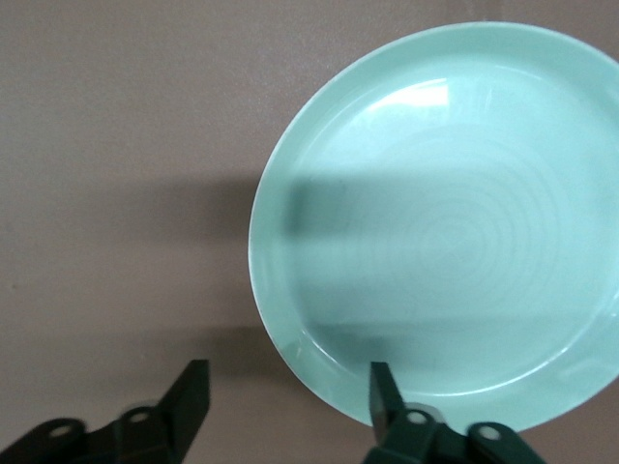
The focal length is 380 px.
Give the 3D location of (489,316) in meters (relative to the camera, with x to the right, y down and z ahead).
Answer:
(0.087, 0.039, 0.182)

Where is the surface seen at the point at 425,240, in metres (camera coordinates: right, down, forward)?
(0.052, 0.002, 0.175)

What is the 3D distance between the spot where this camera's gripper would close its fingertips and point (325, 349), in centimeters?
3.1

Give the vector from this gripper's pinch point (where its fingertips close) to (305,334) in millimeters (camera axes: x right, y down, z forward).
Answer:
(7, -13, 23)

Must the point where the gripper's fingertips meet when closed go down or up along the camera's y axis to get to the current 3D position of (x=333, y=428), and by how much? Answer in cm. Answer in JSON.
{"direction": "down", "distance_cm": 4.2}

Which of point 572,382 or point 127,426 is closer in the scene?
point 127,426

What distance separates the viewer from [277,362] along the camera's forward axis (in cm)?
19.4

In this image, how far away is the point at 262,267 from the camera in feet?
0.568

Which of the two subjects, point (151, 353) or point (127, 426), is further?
point (151, 353)

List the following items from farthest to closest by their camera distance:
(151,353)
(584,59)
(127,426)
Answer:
1. (151,353)
2. (584,59)
3. (127,426)

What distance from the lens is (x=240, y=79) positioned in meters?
0.163

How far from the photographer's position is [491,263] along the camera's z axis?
17.6cm

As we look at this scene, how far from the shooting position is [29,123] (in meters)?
0.170

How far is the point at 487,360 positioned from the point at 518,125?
0.114m

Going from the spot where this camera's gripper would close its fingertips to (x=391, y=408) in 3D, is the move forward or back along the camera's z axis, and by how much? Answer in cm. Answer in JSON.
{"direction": "back", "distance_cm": 4.6}

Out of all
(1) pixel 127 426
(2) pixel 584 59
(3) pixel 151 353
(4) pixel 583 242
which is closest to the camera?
(1) pixel 127 426

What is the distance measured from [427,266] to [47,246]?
0.185 meters

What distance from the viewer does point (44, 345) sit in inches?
7.71

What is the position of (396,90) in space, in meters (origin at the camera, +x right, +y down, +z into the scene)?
(0.036, -0.062, 0.159)

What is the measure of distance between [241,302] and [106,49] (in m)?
0.129

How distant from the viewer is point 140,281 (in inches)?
7.32

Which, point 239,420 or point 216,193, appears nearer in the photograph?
point 216,193

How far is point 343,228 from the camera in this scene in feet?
0.574

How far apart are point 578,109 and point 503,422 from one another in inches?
5.92

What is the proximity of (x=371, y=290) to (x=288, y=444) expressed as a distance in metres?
0.100

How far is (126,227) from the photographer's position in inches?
7.08
